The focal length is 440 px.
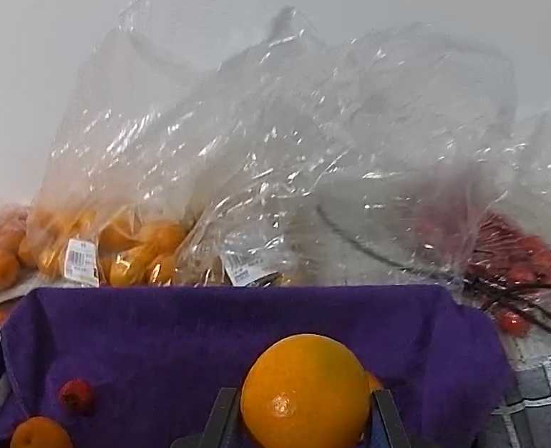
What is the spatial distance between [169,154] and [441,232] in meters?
0.220

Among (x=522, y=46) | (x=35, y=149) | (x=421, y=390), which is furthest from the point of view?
(x=35, y=149)

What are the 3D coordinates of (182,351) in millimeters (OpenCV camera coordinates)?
(-65, 87, 293)

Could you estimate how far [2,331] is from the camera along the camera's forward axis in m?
0.286

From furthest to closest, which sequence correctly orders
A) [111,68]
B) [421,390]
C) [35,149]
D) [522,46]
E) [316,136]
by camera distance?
[35,149] → [522,46] → [111,68] → [316,136] → [421,390]

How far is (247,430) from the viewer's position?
10.4 centimetres

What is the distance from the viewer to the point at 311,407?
0.312 feet

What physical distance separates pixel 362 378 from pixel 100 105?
309mm

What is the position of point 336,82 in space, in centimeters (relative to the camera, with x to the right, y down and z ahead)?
(2.6, -6.4, 19.0)

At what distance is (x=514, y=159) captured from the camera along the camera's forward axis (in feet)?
1.121

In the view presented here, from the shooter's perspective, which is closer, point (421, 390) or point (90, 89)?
point (421, 390)

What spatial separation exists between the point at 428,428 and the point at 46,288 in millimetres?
298

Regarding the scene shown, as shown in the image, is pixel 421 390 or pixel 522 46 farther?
pixel 522 46

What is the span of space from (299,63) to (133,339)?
0.801 feet

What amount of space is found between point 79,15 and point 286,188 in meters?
0.266

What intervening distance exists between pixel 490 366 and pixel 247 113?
0.237m

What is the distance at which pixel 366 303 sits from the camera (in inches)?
10.94

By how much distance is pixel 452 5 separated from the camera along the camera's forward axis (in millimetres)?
325

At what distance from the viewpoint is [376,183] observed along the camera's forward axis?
10.28 inches

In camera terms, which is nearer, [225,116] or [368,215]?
[368,215]

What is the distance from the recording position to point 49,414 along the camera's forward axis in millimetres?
255

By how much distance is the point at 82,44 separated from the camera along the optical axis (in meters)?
0.366

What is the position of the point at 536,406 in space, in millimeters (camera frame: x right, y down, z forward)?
(160, 107, 218)
